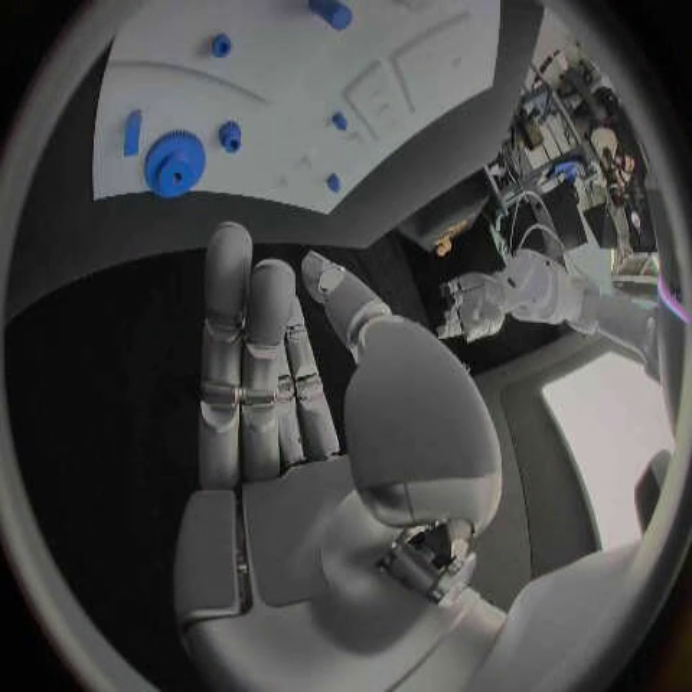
Which one is more distant from the lens: point x=433, y=175 or point x=438, y=214?
Point x=438, y=214.
What's the camera depth reading for point x=175, y=231? Report lengths in inches.
7.4 inches.
Which of point x=253, y=222 and point x=437, y=247 is the camera farther from?
Point x=437, y=247.
In terms of distance from the camera, does point x=330, y=157 exceed point x=446, y=235?
No.
